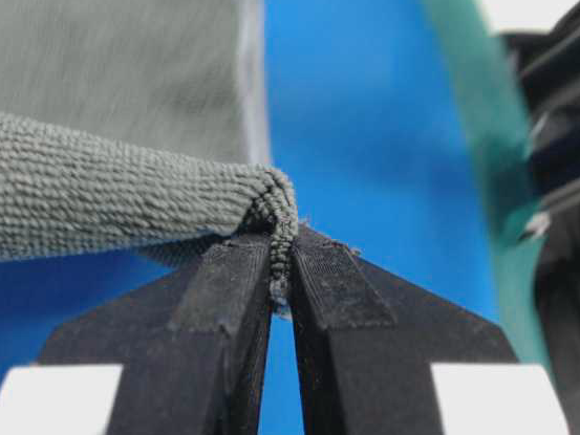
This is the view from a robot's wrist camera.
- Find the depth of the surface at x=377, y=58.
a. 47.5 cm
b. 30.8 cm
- b
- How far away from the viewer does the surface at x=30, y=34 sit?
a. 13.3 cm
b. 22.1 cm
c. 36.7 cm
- b
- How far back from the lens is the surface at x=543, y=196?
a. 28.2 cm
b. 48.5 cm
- a
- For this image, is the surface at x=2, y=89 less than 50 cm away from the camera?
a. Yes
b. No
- a
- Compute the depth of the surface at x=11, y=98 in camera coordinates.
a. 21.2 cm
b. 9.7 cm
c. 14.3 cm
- a
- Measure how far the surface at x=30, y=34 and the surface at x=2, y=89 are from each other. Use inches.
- 0.9 in.
